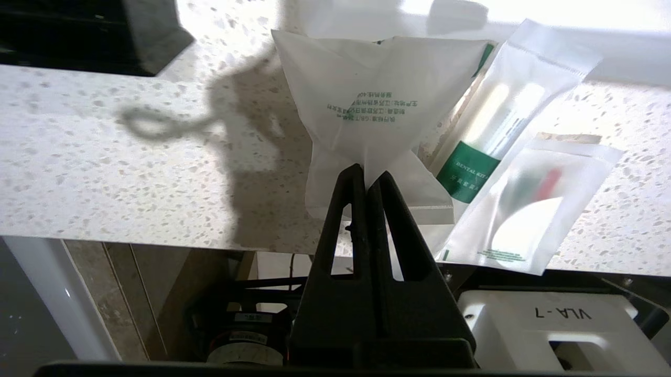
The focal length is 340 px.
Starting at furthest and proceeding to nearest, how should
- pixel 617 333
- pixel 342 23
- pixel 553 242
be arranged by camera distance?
pixel 617 333, pixel 553 242, pixel 342 23

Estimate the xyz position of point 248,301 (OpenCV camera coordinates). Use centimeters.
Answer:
(-9.3, 11.8, 36.4)

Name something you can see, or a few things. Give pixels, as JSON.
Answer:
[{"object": "flat white pouch", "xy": [367, 114]}, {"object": "green band", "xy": [467, 172]}]

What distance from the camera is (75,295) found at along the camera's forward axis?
61.4 cm

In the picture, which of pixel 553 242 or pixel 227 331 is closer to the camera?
pixel 553 242

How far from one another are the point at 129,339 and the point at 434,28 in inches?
33.35

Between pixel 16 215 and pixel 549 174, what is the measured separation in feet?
1.030

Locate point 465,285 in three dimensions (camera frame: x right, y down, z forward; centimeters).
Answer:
(14.9, 10.6, 38.6)

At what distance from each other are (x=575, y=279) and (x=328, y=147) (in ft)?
1.353

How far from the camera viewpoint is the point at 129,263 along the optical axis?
659mm

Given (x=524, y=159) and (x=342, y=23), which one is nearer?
(x=342, y=23)

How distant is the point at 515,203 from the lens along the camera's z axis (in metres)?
0.195

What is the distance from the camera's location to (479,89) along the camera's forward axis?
164 mm

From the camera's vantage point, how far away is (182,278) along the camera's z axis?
0.905 meters

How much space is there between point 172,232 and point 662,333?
516 millimetres

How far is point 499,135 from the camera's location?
0.172 m

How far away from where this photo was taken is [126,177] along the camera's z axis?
191 mm

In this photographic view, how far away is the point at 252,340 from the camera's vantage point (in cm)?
35.0
